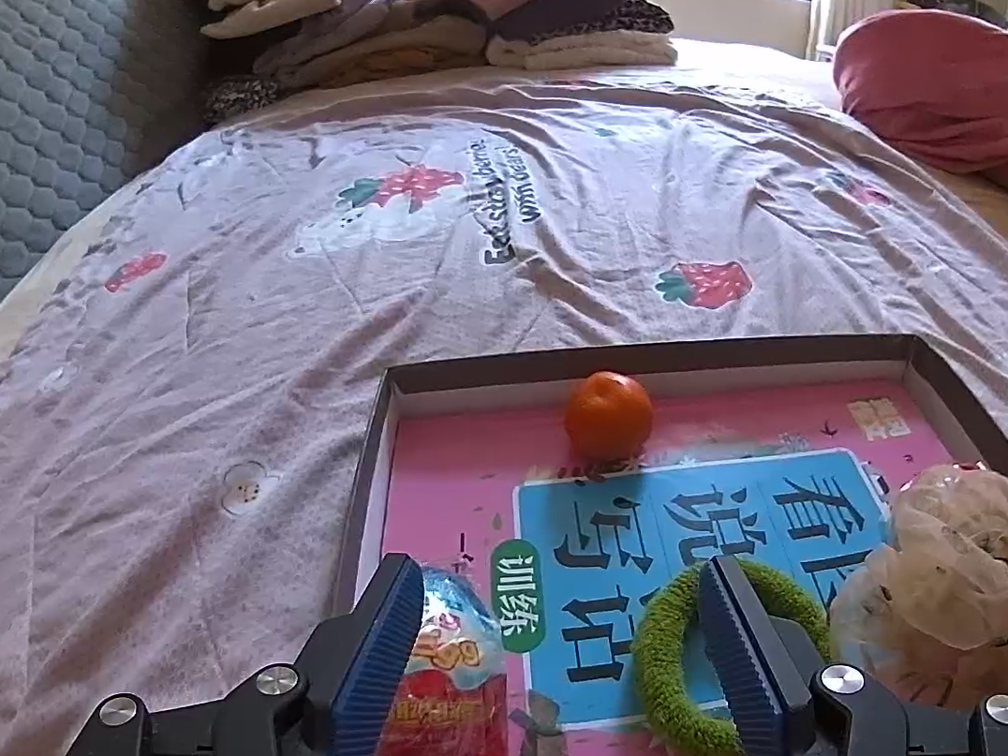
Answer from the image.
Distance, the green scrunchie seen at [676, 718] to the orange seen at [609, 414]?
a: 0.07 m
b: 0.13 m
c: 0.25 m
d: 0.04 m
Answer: b
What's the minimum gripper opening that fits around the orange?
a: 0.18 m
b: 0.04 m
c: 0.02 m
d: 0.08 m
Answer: b
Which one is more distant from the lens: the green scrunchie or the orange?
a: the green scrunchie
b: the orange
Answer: b
